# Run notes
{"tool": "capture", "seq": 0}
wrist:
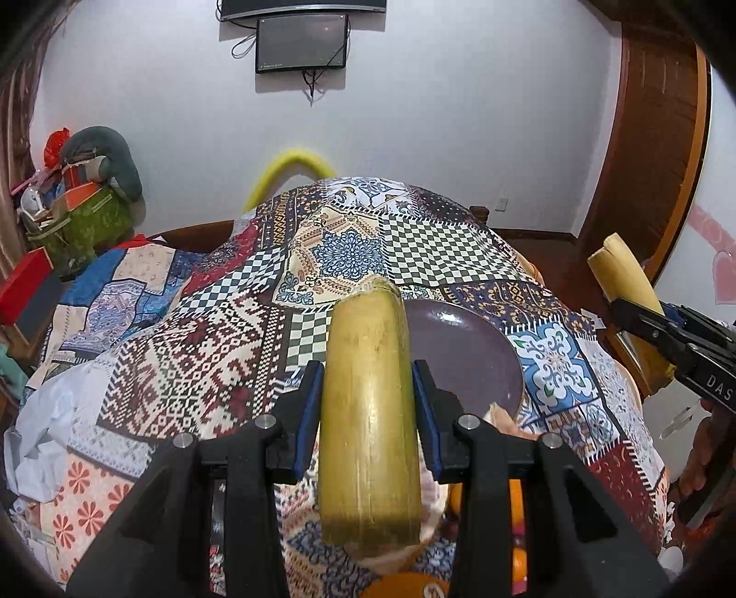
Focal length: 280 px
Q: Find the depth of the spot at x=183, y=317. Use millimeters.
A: 352
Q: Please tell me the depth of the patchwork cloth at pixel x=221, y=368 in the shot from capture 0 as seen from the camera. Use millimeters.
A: 240
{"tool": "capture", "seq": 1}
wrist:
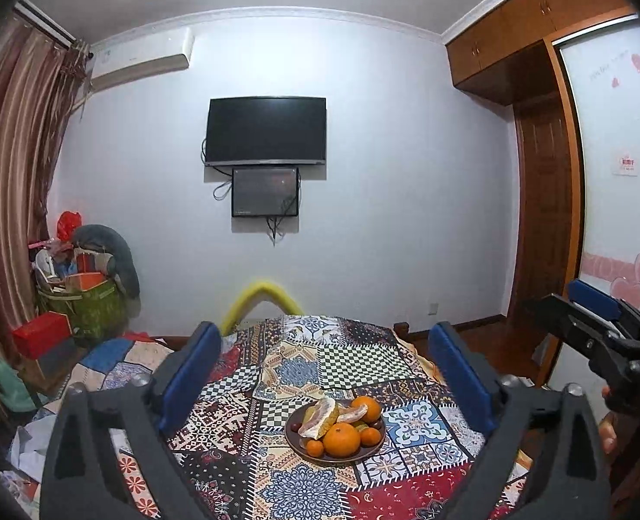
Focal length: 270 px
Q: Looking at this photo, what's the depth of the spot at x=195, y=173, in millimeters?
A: 1461
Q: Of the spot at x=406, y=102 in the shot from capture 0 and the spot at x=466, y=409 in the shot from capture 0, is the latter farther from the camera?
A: No.
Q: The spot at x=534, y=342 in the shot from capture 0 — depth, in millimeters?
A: 314
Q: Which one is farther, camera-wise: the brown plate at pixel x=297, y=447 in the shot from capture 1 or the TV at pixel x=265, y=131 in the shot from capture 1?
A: TV
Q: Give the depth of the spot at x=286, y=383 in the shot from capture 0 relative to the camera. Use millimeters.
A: 254
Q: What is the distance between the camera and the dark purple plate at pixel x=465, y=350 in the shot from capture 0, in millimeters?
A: 298
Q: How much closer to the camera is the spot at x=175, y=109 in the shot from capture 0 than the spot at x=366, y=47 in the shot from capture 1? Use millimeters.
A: 570
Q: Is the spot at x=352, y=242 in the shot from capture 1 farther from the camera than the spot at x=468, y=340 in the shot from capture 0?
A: Yes.
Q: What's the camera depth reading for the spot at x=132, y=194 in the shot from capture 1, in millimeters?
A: 1398
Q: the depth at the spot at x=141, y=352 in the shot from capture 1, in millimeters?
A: 891
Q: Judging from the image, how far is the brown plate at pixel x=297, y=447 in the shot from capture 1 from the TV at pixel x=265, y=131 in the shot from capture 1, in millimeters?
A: 1528
